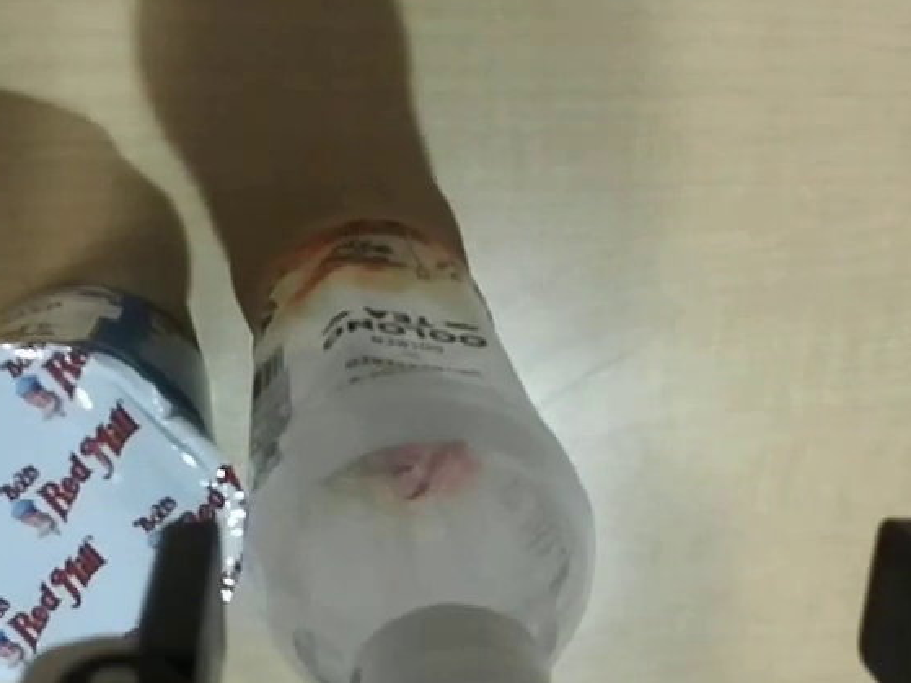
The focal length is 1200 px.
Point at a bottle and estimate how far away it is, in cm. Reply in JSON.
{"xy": [419, 528], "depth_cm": 19.6}
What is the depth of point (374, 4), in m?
0.324
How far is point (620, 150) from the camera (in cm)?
34.4
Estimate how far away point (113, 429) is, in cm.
27.9
